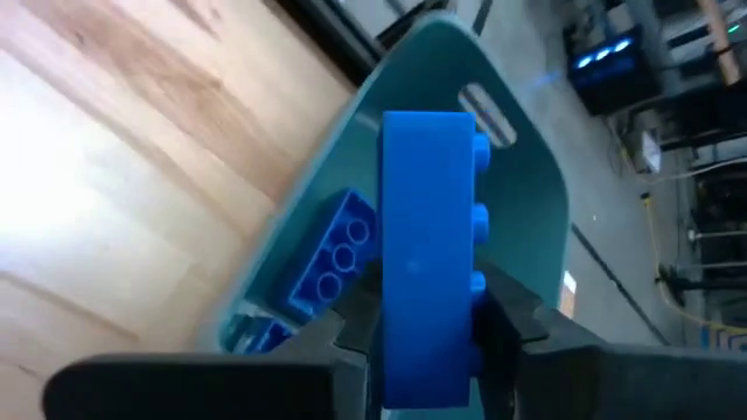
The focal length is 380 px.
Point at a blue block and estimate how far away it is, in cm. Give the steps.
Pixel: (434, 152)
Opposite edges: (382, 260), (472, 261)
Apparent size = sqrt((472 - 382)^2 + (261 - 260)^2) = 90 px
Physical size ≈ 1.9 cm
Distance from the camera = focal length * physical size / apparent size = 380 * 1.9 / 90 = 8.0 cm
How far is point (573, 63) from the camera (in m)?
3.06
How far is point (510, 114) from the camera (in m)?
0.22
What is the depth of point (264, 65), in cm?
19.8
